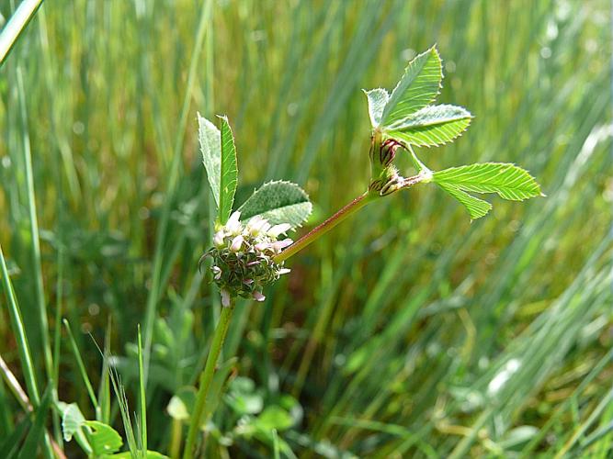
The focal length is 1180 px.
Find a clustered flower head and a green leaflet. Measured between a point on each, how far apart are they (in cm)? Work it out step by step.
Clustered flower head: at (247, 256), depth ≈ 15.2 cm
Green leaflet: at (486, 184), depth ≈ 15.5 cm
Offset in the image plane ≈ 3.3 cm
Depth offset = 15.5 − 15.2 = 0.3 cm
Distance = √(offset in the image plane² + depth offset²) = √(3.3² + 0.3²) = 3.3 cm
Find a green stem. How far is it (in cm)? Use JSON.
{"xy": [325, 226], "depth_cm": 15.1}
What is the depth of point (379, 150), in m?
0.152
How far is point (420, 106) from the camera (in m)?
0.155
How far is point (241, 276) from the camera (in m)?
0.151
